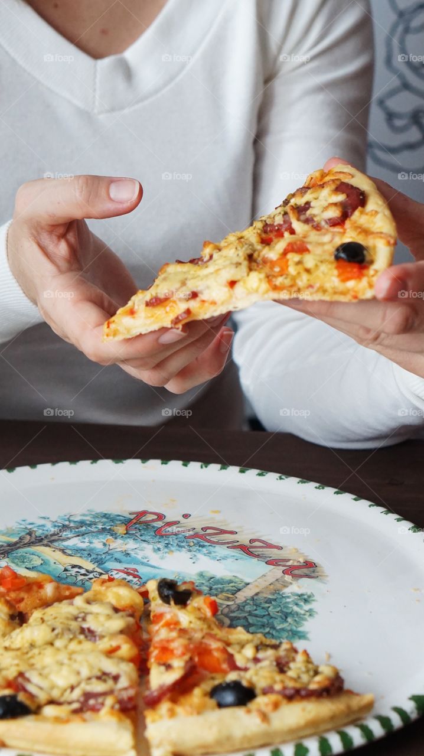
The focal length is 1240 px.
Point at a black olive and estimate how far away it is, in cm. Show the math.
Location: (232, 694)
Edges: (209, 694), (255, 694)
Apparent span = 255 - 209 = 46 px
True span ~ 1.9 cm
Distance = focal length * true span / apparent span = 1240 * 1.9 / 46 = 51.2 cm
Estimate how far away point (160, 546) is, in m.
0.654
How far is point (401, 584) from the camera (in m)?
0.613
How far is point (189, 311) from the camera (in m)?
0.637
